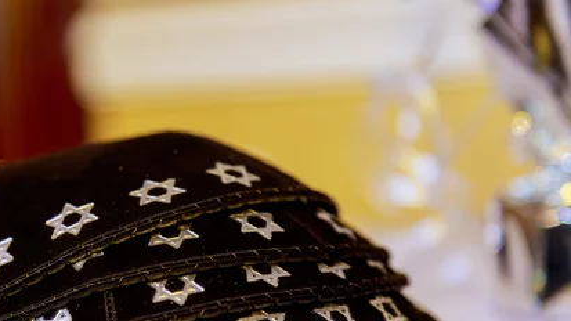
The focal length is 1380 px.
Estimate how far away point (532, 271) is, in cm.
49.2
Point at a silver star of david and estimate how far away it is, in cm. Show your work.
Pixel: (230, 175)
Opposite edges: (205, 170), (259, 180)
Span in pixels = √((259 − 205)² + (180 − 170)²) = 55 px
True span ≈ 1.5 cm
Distance from the camera = focal length × true span / span in pixels = 1380 × 1.5 / 55 = 37.6 cm
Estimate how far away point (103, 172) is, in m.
0.378
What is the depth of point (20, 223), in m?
0.370
